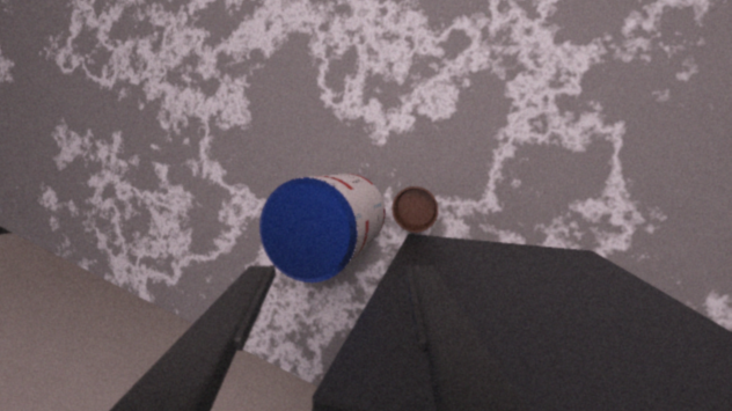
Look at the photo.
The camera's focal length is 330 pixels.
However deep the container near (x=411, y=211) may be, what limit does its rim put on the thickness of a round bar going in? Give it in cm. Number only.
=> 3.8
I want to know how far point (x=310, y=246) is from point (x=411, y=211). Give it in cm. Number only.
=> 12.0
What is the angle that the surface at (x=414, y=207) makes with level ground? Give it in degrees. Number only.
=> 0
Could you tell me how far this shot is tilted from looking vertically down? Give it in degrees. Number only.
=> 16
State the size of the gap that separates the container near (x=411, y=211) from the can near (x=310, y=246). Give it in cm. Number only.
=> 0.9
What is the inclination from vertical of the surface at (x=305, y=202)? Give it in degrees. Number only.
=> 90
